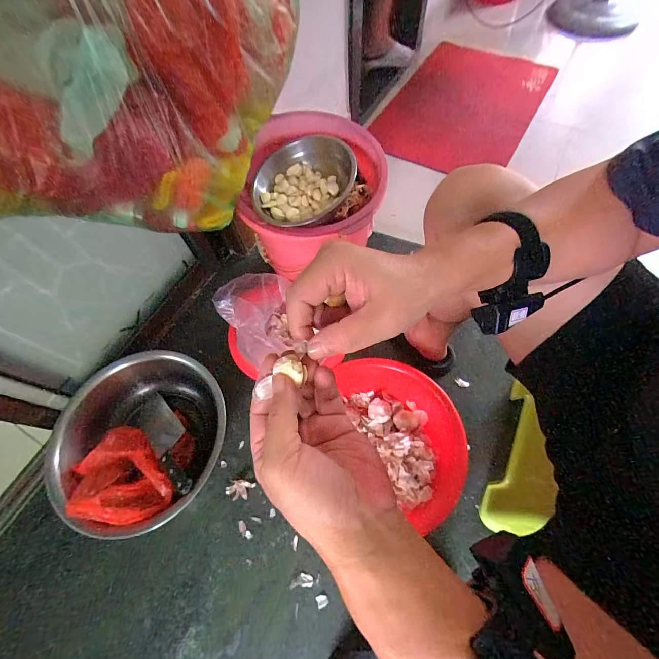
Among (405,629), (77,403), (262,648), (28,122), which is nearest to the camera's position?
(405,629)

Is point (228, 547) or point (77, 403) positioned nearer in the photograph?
point (228, 547)

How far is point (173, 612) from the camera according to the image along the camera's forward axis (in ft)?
2.086

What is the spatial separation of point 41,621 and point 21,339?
1.781ft

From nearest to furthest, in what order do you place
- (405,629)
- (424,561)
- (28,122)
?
(405,629)
(424,561)
(28,122)

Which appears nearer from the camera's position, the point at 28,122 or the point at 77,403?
the point at 28,122

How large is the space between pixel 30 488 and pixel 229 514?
458mm

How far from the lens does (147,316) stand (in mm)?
848

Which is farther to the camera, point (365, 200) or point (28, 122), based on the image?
point (365, 200)

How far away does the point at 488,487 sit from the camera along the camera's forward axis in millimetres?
691

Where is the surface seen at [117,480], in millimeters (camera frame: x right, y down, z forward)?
(-447, 319, 681)

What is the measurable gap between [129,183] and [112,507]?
0.583 m

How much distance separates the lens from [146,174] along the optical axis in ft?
1.490

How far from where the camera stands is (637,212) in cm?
30.4

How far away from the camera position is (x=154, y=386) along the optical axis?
0.813 metres

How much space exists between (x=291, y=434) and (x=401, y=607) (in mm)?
113

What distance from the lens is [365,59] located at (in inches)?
60.44

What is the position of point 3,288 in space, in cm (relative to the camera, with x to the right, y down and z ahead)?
(-55.5, -7.0, 55.0)

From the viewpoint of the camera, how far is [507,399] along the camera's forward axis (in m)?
0.797

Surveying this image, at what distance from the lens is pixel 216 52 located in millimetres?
418

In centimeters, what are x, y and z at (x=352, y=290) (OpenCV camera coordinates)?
(1.6, -2.8, 23.2)

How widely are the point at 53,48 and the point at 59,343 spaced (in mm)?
545

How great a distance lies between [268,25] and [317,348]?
1.644ft
